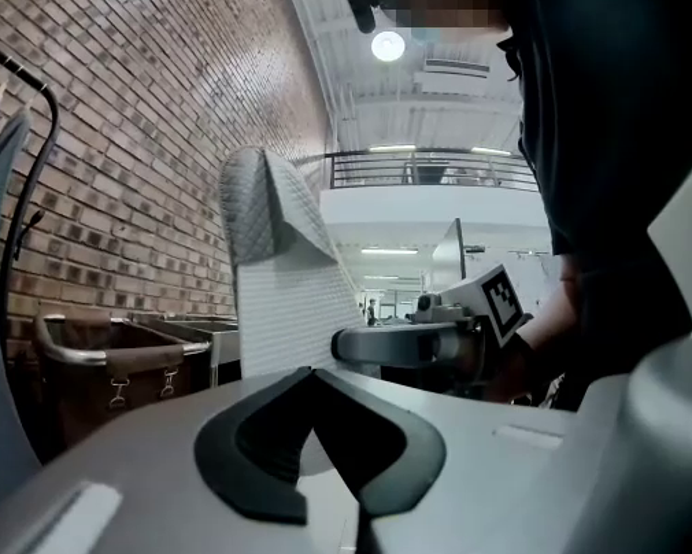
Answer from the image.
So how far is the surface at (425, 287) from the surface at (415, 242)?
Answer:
Approx. 0.851 metres
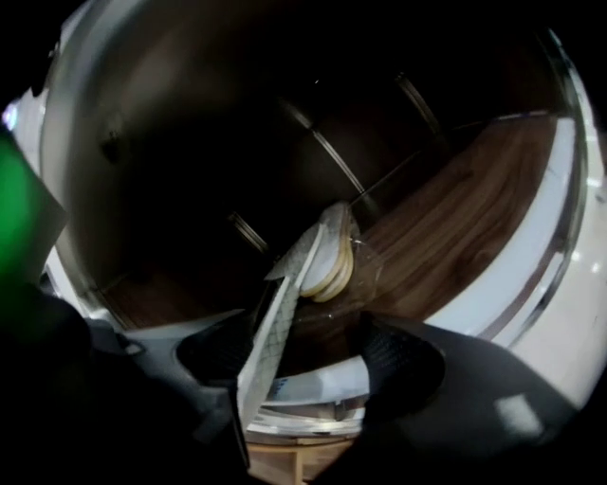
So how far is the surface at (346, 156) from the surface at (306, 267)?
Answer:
Approx. 0.339 metres
